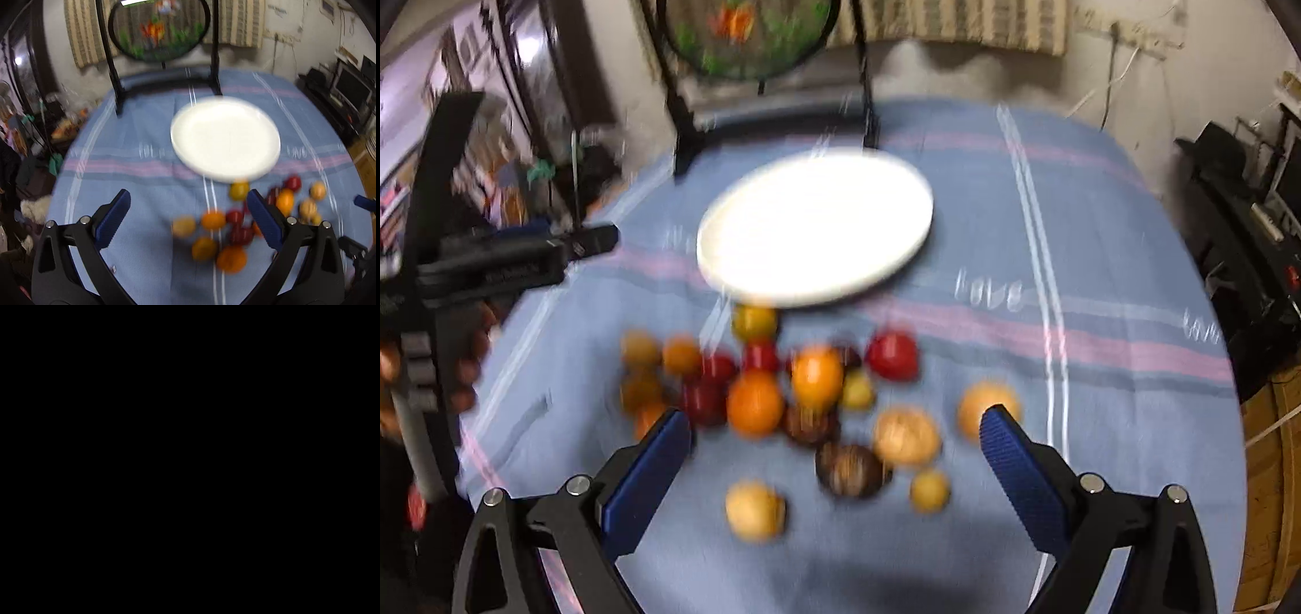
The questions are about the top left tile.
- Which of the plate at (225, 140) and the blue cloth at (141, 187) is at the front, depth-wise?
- The nearer one is the blue cloth.
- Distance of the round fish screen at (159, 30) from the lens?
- Around 12.2 inches.
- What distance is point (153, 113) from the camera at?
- Around 16.3 inches.
